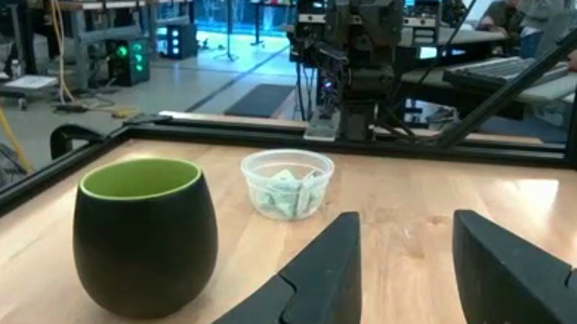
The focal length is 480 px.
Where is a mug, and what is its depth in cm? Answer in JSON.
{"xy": [147, 234], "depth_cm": 32.5}
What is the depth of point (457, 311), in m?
0.40
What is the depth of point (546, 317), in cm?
6.4
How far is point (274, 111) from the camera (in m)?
4.41
